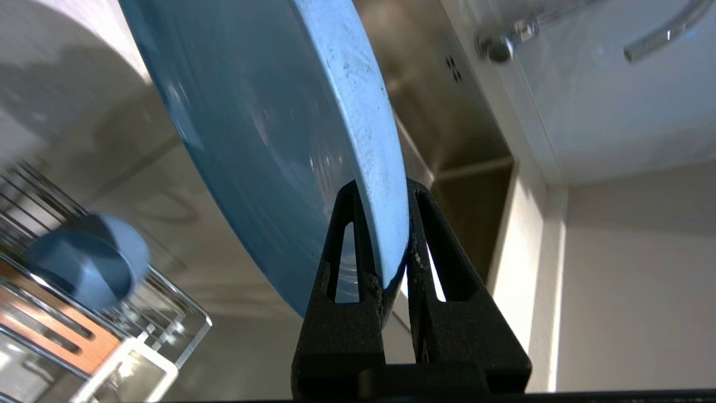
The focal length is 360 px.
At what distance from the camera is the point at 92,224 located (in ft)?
1.44
